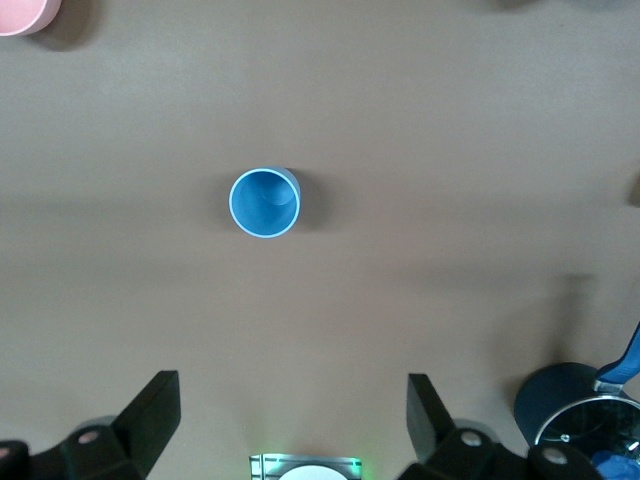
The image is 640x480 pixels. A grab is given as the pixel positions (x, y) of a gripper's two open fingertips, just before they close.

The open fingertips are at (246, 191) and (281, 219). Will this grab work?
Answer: No

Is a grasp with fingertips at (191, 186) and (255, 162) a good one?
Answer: No

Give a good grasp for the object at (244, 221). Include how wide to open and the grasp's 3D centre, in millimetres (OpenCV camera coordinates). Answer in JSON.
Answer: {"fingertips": [[248, 167], [301, 209]], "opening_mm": 90, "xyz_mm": [-63, -70, 518]}

